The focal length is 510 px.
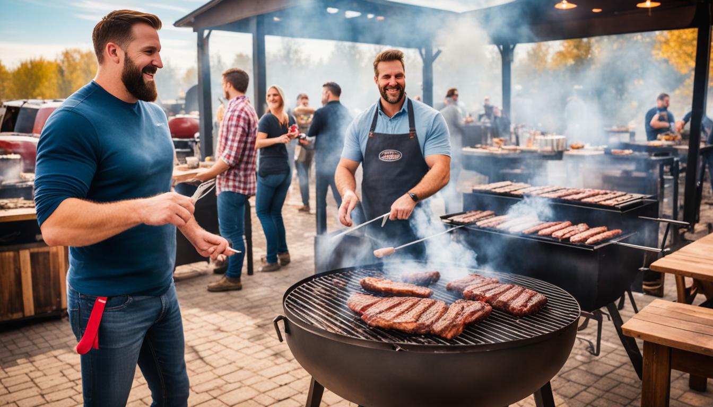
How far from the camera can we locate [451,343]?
86.6 inches

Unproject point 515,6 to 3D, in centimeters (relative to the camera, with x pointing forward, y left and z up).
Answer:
(970, -305, 378)

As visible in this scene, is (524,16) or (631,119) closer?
(524,16)

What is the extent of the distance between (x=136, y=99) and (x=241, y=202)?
3727 mm

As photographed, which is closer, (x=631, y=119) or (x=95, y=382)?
(x=95, y=382)

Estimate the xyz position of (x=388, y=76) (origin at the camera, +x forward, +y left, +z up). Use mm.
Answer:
(3711, -231, 931)

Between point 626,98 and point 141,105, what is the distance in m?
42.0

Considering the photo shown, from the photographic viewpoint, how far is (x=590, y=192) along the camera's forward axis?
15.5ft

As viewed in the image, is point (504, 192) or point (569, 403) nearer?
point (569, 403)

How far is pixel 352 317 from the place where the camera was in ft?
8.31

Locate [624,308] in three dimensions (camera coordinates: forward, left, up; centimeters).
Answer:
(527, -279, -109)

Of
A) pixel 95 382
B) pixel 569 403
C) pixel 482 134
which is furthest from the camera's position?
pixel 482 134

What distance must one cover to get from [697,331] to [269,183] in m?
4.85

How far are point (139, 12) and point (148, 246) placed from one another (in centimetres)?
98

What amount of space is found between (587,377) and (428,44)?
357 inches

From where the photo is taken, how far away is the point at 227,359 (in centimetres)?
424

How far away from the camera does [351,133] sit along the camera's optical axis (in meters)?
4.06

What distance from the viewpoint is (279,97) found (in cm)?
645

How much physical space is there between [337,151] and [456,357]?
5976 millimetres

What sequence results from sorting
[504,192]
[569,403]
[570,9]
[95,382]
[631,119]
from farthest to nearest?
[631,119], [570,9], [504,192], [569,403], [95,382]

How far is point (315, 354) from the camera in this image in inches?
89.7

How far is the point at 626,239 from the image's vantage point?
423 centimetres

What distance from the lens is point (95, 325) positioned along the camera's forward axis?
1991 millimetres
